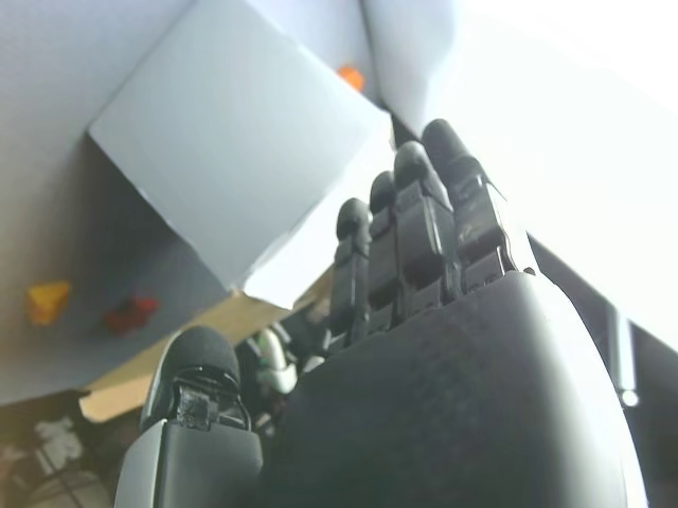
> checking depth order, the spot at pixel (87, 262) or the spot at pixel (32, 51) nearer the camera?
The spot at pixel (32, 51).
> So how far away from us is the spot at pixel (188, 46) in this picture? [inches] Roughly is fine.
Roughly 9 inches.
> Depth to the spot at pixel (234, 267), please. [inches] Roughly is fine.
Roughly 8 inches.
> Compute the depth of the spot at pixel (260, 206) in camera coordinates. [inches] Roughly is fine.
Roughly 8 inches.
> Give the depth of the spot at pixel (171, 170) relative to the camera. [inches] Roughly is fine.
Roughly 9 inches.
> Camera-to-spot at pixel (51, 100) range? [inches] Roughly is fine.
Roughly 8 inches.
